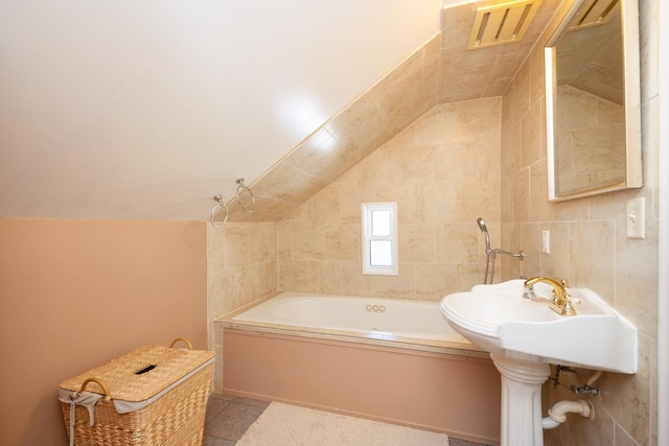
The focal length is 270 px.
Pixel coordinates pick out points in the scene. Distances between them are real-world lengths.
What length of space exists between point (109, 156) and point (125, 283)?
811 millimetres

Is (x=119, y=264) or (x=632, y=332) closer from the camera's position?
(x=632, y=332)

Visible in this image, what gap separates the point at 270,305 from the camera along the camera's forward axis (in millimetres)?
2527

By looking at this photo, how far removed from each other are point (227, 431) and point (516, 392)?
163cm

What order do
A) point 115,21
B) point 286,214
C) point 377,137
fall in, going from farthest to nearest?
point 286,214
point 377,137
point 115,21

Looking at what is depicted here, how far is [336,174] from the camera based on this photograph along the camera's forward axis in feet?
8.91

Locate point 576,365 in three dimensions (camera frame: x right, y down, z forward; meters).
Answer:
(0.80, 0.47, 0.90)

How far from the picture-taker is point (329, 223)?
9.36 feet

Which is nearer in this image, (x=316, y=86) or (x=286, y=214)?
(x=316, y=86)

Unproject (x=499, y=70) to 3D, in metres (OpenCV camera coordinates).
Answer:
(1.18, -1.09, 1.96)

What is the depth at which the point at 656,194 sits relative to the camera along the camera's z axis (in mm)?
762

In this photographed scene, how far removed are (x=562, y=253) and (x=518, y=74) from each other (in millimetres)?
1405

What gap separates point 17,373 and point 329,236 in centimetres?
219

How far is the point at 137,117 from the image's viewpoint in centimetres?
99

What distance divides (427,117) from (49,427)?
316 centimetres

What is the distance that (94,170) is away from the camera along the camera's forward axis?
1.11 m

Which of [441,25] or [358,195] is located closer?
[441,25]

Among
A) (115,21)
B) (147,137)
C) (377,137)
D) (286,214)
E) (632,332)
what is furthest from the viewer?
(286,214)

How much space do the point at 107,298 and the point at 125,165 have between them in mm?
770

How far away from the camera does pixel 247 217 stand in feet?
8.12

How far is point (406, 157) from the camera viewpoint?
2.63m

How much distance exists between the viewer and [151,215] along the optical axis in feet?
5.39

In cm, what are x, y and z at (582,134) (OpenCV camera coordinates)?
(105, -38, 116)
